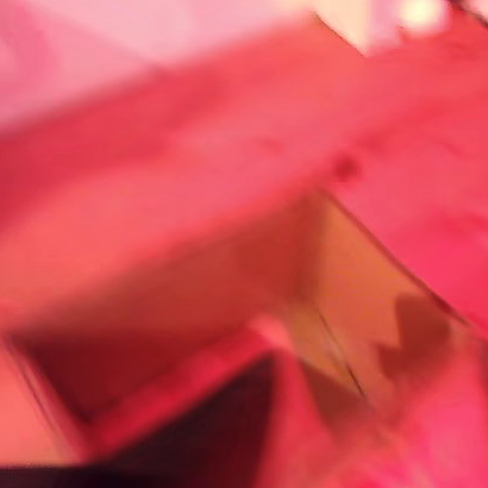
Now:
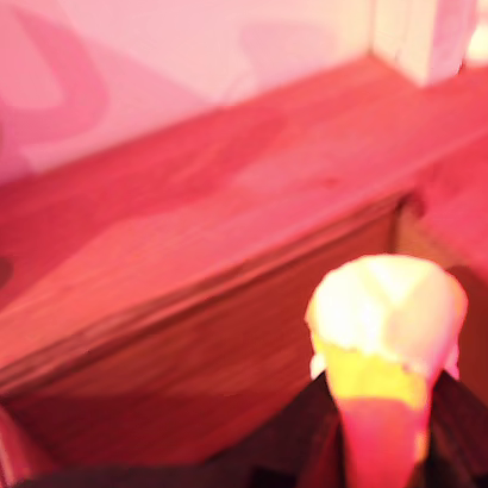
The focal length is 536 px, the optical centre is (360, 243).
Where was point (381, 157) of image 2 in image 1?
[319, 121]
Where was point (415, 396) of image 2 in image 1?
moved
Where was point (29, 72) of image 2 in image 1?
out of view
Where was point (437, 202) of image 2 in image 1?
[367, 166]
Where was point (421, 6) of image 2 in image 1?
out of view
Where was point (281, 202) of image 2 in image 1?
[225, 164]
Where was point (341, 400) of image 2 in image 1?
moved
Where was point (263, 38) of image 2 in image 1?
[207, 1]
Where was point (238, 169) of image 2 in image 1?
[184, 131]
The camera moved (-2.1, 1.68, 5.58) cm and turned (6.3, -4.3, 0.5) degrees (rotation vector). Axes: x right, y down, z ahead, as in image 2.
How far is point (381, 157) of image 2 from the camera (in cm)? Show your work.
In image 1: (319, 121)
Lens distortion: small
Corrected for the turn = (319, 121) rotated by (-6.3, 4.3, -0.5) degrees = (359, 182)
Shift in y = 182 - 157 = 25 px
Pixels from centre = 182 - 243 = -61 px
Depth = (focal length × move down - pixels from centre × move ahead) / shift = (536 × 1.68 - (-61) × 5.58) / 25 = (900.48 - (-340.38)) / 25 = 1240.86 / 25 = 49.6 cm
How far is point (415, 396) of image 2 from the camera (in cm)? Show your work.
In image 1: it moved, so can't triangulate
Depth ≈ 9.3 cm
